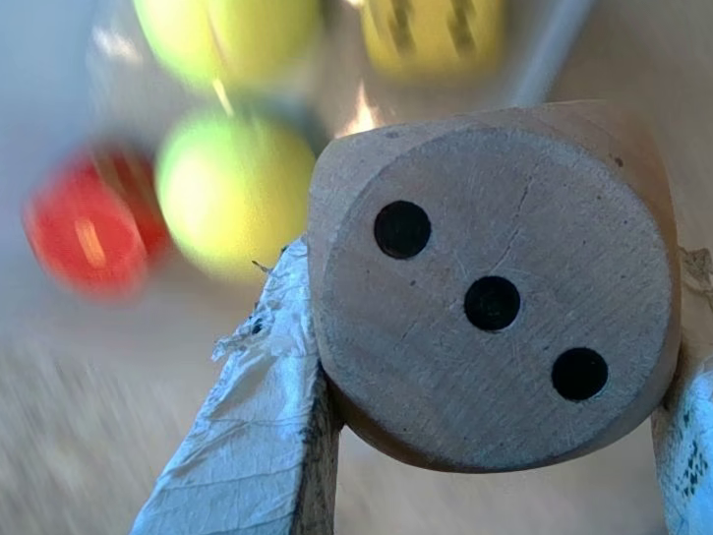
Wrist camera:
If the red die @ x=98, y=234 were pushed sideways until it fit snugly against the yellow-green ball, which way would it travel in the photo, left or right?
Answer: Right.
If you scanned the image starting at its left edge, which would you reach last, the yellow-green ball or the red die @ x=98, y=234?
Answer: The yellow-green ball.
